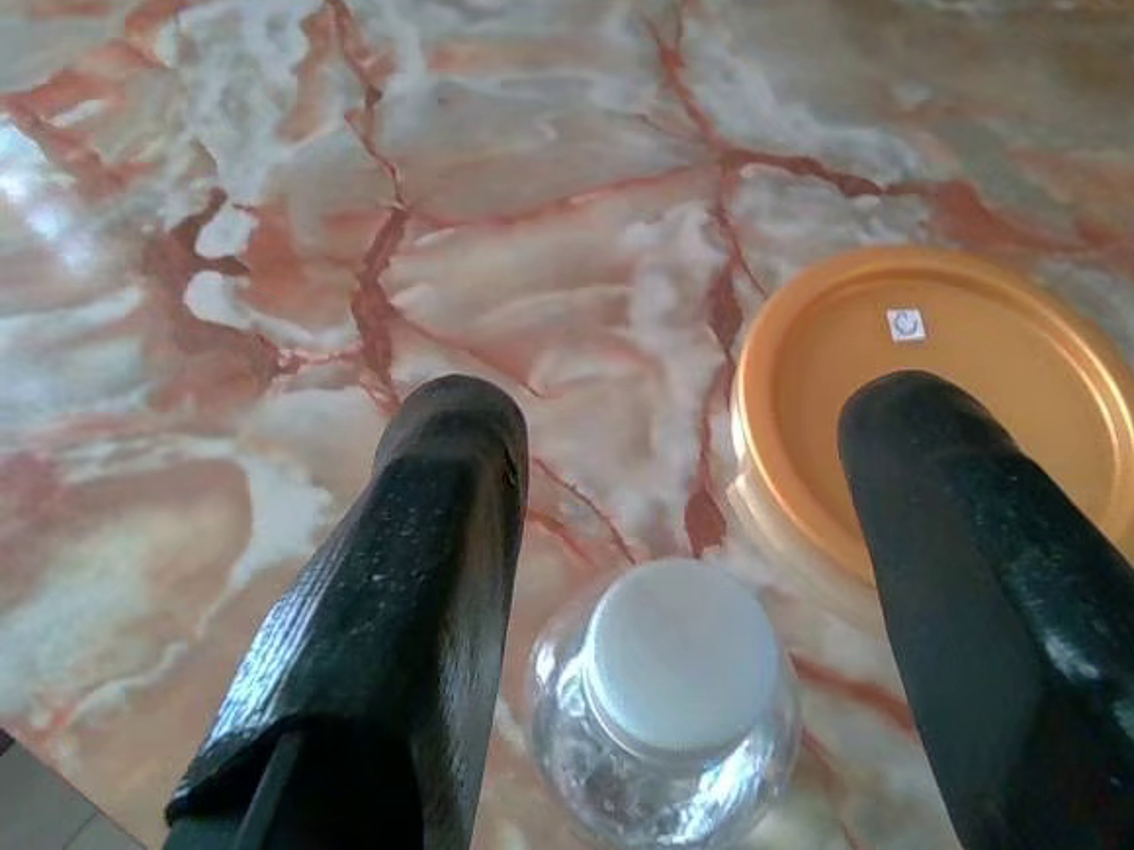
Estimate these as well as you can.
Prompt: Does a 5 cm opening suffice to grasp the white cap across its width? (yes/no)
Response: yes

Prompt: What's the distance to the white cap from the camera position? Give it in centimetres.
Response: 11.9 cm

